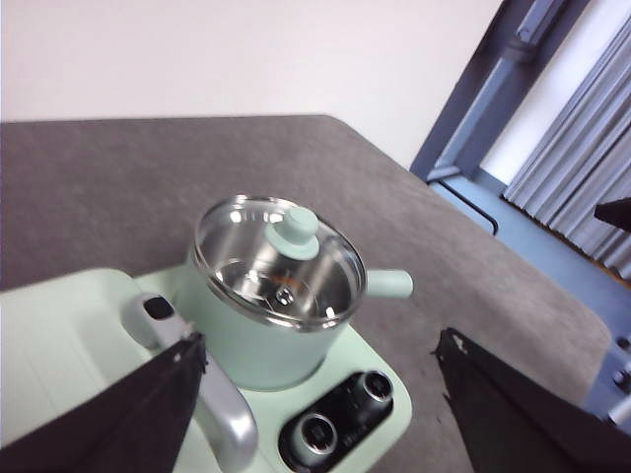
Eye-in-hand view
gripper opening for the lid: 0.101 m
the lid estimated length: 0.152 m
the knob at (x=314, y=438) distance from viewpoint: 0.349 m
the lid depth: 0.380 m
